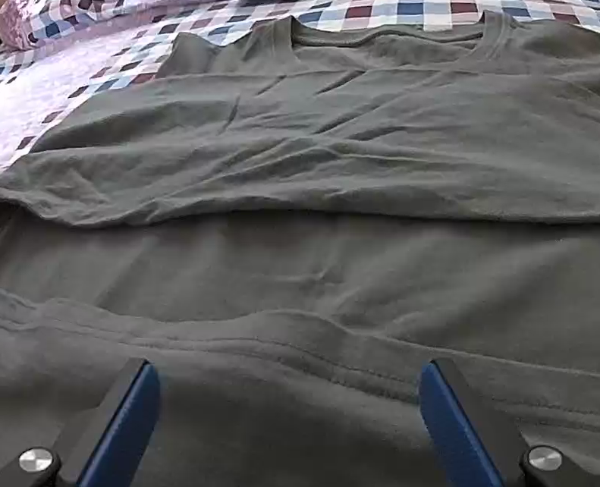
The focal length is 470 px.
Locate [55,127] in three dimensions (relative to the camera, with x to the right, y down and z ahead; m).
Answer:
(-0.182, -0.087, 0.308)

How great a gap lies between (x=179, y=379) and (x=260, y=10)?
479 millimetres

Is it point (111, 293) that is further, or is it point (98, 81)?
point (98, 81)

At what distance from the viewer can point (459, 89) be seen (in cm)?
25.3

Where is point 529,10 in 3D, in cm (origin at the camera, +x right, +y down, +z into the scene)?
(21.4, -21.6, 35.9)

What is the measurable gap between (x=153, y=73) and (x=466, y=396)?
0.426 meters

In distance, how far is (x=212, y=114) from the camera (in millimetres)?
293

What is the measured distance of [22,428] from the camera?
15.4 centimetres

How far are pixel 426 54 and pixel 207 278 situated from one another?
231 mm

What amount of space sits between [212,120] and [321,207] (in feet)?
0.434

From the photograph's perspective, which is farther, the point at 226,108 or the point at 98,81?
the point at 98,81

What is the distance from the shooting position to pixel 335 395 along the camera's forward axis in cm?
13.4

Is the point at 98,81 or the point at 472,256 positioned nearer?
the point at 472,256

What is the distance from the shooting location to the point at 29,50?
670 millimetres

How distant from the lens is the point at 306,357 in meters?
0.142

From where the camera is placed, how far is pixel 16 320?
19.0 cm

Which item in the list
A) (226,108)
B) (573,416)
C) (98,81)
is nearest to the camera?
(573,416)

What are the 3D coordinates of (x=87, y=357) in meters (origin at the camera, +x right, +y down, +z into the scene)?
(-0.081, 0.044, 0.162)

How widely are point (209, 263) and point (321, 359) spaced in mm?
72

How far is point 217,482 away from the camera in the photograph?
5.11 inches

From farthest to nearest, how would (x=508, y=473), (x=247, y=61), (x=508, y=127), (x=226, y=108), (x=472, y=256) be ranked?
(x=247, y=61) → (x=226, y=108) → (x=508, y=127) → (x=472, y=256) → (x=508, y=473)

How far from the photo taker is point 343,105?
267mm

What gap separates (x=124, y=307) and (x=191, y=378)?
0.192 ft
